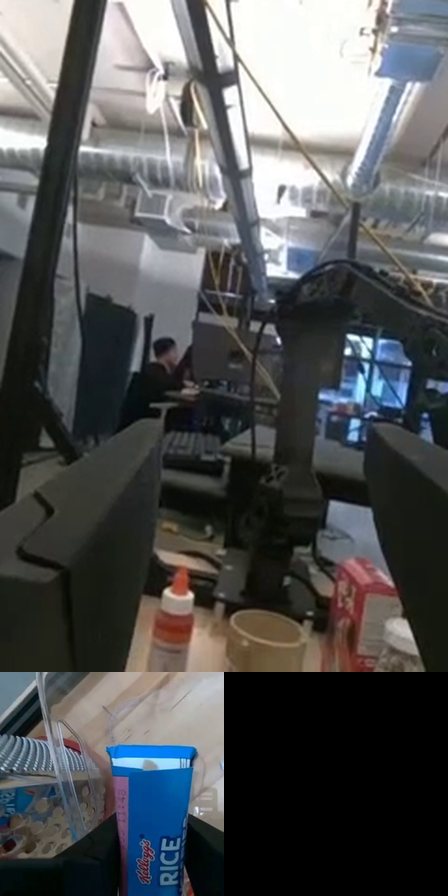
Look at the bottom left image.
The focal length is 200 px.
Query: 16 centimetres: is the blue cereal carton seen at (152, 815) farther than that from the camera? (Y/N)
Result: N
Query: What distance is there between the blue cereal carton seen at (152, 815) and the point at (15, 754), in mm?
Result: 89 millimetres
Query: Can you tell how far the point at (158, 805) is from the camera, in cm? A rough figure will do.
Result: 6 centimetres
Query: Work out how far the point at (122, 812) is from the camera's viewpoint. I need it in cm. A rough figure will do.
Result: 7 centimetres
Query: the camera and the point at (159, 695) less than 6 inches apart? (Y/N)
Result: N
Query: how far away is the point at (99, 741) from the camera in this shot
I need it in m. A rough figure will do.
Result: 0.23 metres
